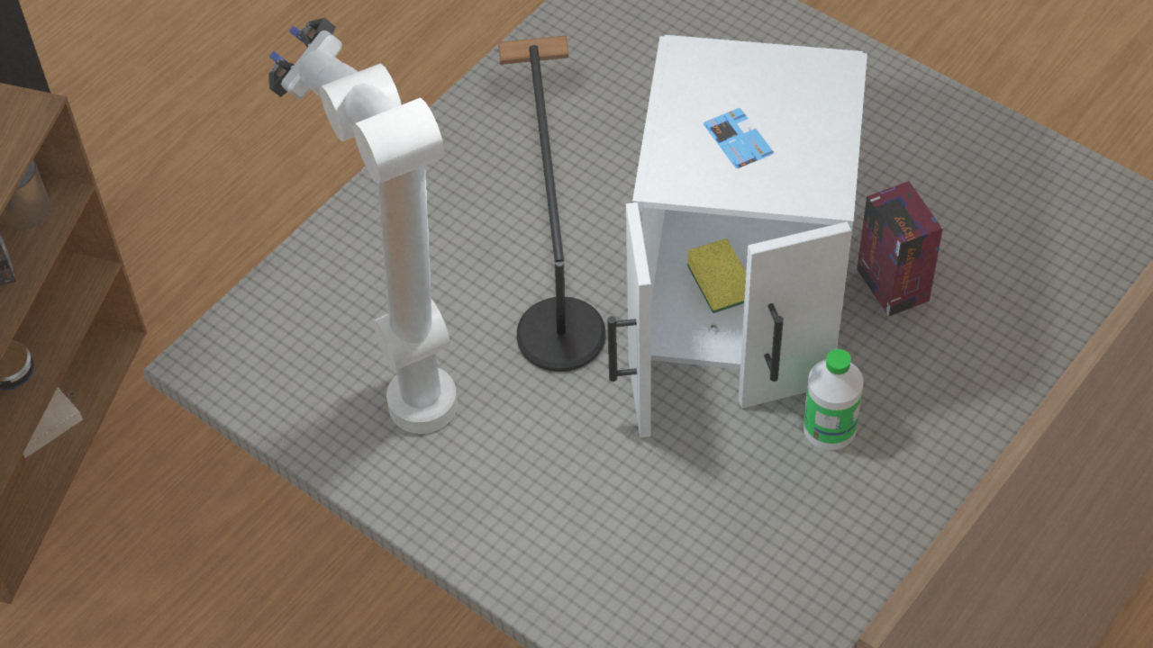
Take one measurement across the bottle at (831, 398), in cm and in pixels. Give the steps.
True size ≈ 6.7 cm
Opposite edges: (806, 396), (860, 402)
Apparent size = sqrt((860 - 806)^2 + (402 - 396)^2) = 54 px
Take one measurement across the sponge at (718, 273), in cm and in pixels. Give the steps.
True size ≈ 9.7 cm
Opposite edges: (703, 245), (736, 305)
Apparent size = sqrt((736 - 703)^2 + (305 - 245)^2) = 68 px
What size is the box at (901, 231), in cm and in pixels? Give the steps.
True size ≈ 18.6 cm
Opposite edges: (890, 315), (908, 181)
Apparent size = sqrt((908 - 890)^2 + (315 - 181)^2) = 135 px
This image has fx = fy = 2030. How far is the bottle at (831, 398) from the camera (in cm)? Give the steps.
Distance from the camera = focal length * true size / apparent size = 2030 * 6.7 / 54 = 251.9 cm
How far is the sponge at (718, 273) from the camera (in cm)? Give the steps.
Distance from the camera = focal length * true size / apparent size = 2030 * 9.7 / 68 = 289.6 cm
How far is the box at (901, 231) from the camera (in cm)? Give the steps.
Distance from the camera = focal length * true size / apparent size = 2030 * 18.6 / 135 = 279.7 cm
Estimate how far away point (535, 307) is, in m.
2.742
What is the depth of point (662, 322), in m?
2.728
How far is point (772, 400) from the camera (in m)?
2.657
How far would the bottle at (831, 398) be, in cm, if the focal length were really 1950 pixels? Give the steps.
Distance from the camera = focal length * true size / apparent size = 1950 * 6.7 / 54 = 241.9 cm
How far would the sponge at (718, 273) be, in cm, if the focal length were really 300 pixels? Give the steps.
Distance from the camera = focal length * true size / apparent size = 300 * 9.7 / 68 = 42.8 cm
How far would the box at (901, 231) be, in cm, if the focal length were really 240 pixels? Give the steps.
Distance from the camera = focal length * true size / apparent size = 240 * 18.6 / 135 = 33.1 cm
